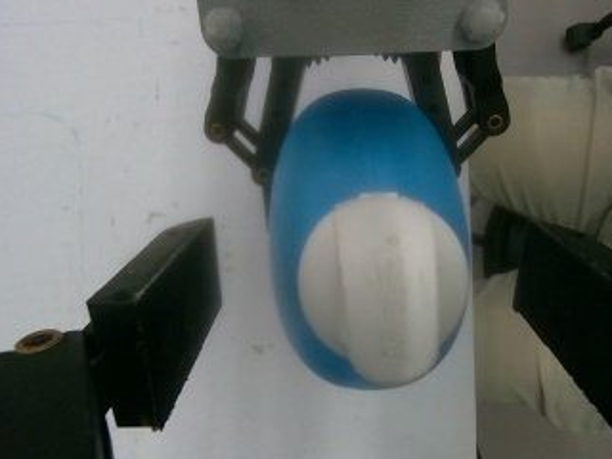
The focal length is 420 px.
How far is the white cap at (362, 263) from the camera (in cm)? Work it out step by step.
Real span: about 3.4 cm
Endpoints: (317, 224), (446, 335)
Span in the image = sqrt((446 - 317)^2 + (335 - 224)^2) = 170 px
Depth = focal length * real span / span in the image = 420 * 3.4 / 170 = 8.4 cm
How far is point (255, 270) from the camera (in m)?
0.318
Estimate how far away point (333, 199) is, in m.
0.096
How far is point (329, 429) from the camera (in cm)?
31.3
